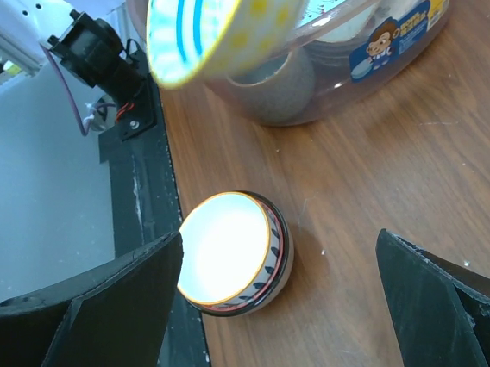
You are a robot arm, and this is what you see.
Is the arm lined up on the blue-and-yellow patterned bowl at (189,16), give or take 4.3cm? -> No.
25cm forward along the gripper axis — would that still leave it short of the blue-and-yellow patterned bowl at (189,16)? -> No.
